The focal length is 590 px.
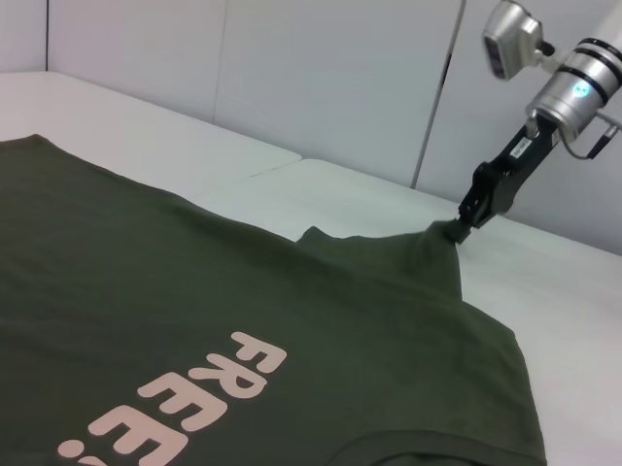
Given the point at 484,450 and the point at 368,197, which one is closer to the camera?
the point at 484,450

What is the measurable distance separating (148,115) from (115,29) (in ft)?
0.614

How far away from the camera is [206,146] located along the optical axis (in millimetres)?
911

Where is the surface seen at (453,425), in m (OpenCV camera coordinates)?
(0.100, 0.127, 0.399)

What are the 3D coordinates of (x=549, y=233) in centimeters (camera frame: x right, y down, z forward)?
(33.8, -0.4, 82.1)

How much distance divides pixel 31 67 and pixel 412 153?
72.9cm

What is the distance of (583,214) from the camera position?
2.666ft

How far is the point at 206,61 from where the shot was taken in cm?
101.1

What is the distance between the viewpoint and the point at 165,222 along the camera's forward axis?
2.021 ft

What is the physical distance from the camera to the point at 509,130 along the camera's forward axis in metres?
0.825

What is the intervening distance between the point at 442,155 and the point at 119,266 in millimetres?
534

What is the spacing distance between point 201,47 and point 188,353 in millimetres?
716

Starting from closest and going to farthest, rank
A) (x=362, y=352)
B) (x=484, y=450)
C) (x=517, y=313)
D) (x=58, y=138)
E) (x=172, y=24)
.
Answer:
(x=484, y=450) < (x=362, y=352) < (x=517, y=313) < (x=58, y=138) < (x=172, y=24)

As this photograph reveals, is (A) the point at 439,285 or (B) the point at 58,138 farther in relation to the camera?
(B) the point at 58,138

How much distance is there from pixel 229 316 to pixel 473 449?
0.206 m

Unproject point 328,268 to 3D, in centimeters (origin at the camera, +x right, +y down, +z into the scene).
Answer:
(2.4, 3.1, 57.3)

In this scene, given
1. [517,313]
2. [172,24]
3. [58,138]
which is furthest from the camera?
[172,24]

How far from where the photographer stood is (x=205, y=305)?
1.589 ft

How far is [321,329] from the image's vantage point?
481 mm

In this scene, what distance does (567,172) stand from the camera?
31.79 inches

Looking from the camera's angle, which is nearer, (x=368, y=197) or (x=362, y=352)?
(x=362, y=352)

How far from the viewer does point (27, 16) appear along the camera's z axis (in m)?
1.064

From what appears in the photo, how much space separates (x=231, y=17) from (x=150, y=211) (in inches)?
18.37
